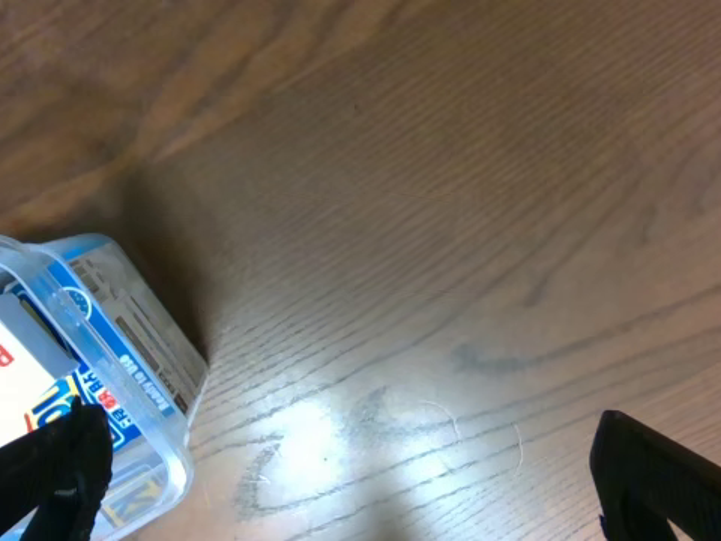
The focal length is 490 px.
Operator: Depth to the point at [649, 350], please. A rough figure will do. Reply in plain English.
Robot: The point at [649, 350] lies at roughly 31 cm from the camera.
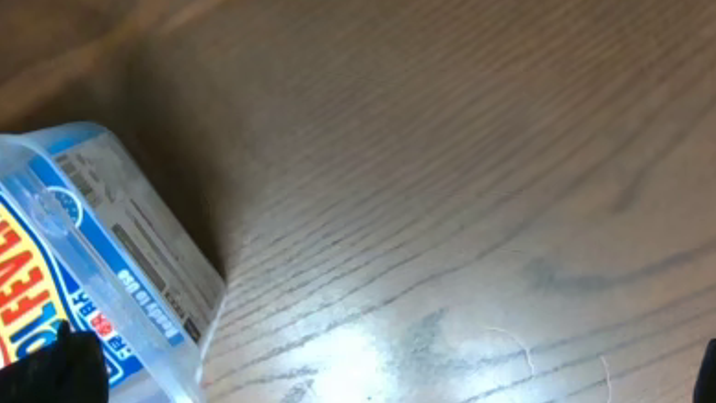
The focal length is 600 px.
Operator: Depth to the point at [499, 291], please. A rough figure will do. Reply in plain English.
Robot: The point at [499, 291] lies at roughly 30 cm from the camera.
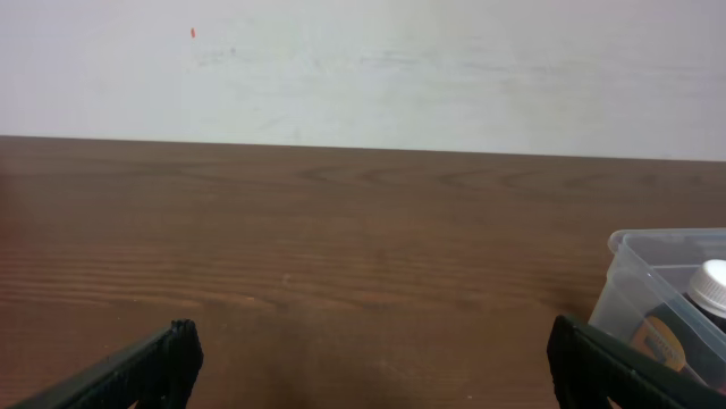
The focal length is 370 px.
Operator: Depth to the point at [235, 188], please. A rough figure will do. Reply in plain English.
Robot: The point at [235, 188] lies at roughly 49 cm from the camera.
